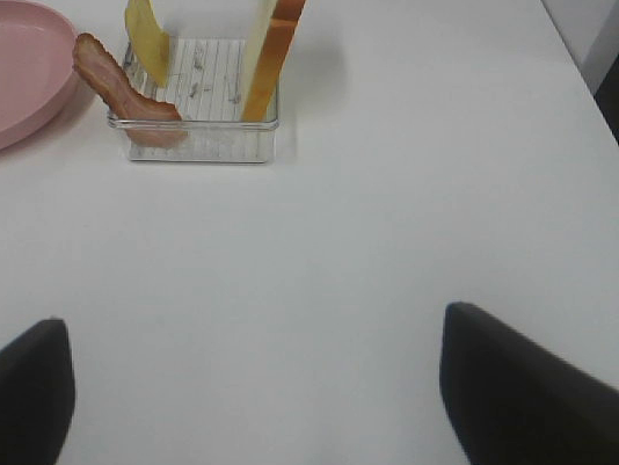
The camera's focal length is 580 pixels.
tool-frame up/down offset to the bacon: 0.5 in up
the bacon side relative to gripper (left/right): Left
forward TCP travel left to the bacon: 13.4 in
